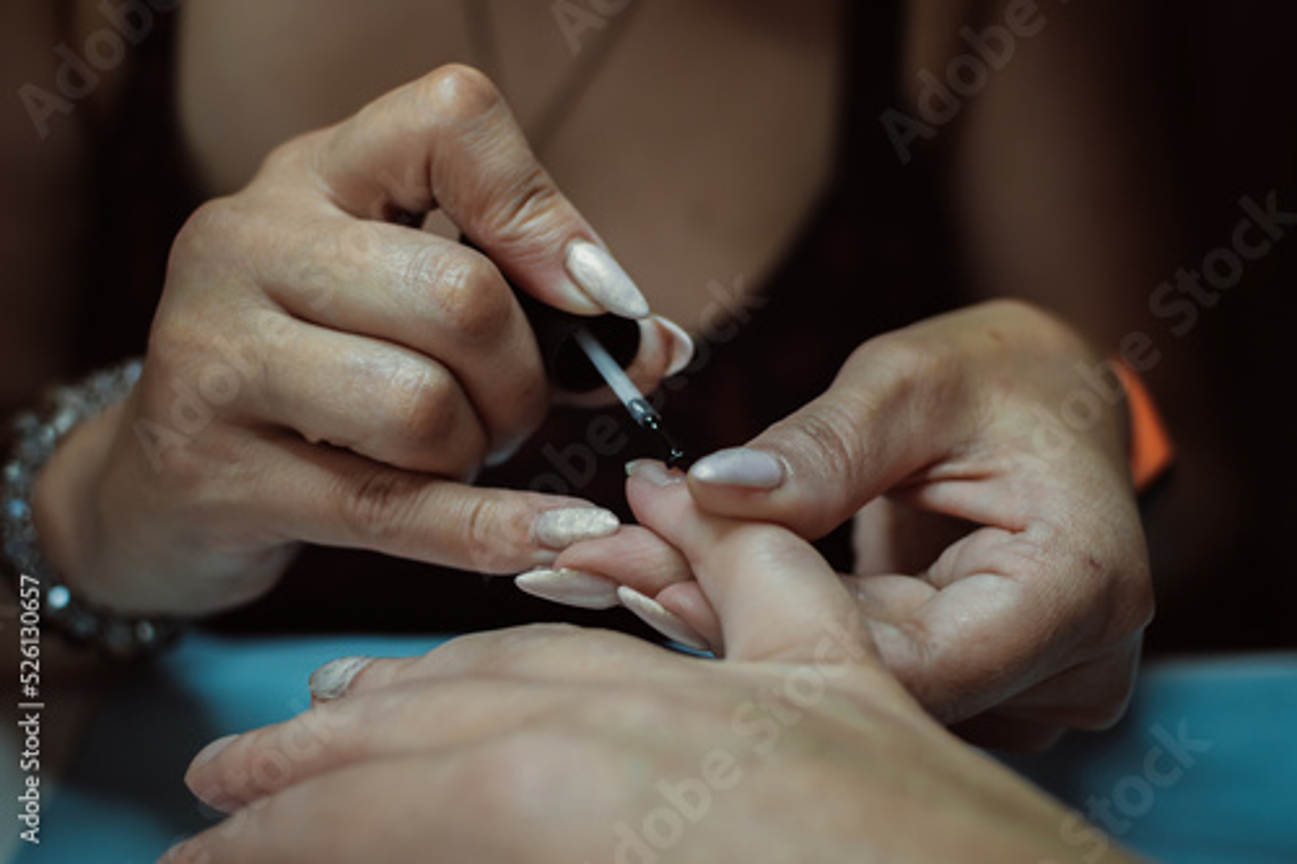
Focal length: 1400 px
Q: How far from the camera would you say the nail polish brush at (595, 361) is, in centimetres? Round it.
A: 24 centimetres
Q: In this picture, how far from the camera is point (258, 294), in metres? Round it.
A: 0.23 metres
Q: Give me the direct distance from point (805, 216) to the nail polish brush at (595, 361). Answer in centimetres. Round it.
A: 10 centimetres
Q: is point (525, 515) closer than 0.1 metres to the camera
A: No
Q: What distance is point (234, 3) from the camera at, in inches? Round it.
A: 12 inches
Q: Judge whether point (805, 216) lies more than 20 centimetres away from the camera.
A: Yes
